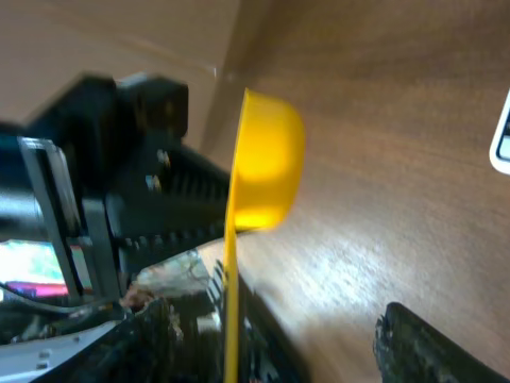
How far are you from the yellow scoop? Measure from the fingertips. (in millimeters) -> Approximately 73 mm.
